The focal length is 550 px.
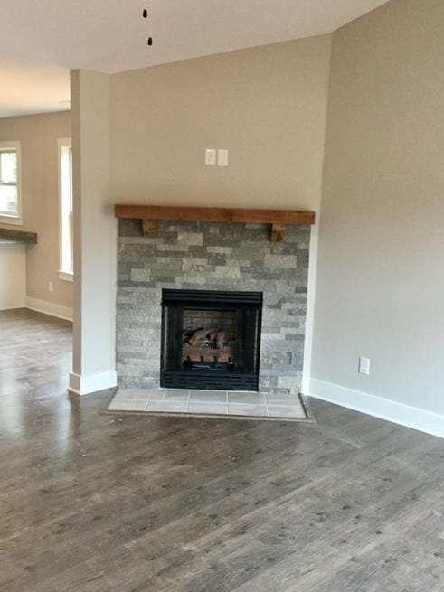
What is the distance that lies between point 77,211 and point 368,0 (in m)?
2.35

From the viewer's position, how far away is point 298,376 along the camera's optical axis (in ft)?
13.8

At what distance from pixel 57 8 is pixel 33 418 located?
2455mm

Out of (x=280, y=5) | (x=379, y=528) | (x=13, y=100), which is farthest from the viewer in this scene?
(x=13, y=100)

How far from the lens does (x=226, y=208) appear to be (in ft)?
13.1

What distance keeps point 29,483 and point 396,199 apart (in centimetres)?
276

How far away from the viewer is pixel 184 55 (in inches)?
150

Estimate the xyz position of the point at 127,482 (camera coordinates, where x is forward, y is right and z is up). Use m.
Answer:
(2.87, -0.49, -0.96)

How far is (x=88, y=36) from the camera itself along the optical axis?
3170 millimetres

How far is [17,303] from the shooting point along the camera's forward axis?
7027 millimetres

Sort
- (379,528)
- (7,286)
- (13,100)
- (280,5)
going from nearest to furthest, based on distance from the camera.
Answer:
(379,528), (280,5), (13,100), (7,286)

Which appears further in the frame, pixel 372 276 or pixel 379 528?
pixel 372 276

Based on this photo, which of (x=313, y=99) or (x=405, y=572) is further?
(x=313, y=99)

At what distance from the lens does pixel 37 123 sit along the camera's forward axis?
6.53 meters

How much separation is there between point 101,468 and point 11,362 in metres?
2.19

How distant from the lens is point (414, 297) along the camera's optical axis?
357 centimetres

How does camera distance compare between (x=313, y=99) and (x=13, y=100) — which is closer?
(x=313, y=99)

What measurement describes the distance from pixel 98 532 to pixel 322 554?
3.18 feet

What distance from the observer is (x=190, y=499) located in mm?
2721

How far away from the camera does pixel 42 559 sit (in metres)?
2.25

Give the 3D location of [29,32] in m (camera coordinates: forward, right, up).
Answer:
(3.09, -1.08, 1.48)

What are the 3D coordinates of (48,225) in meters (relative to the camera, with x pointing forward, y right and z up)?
(6.57, -2.06, 0.84)

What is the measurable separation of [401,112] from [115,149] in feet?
6.50
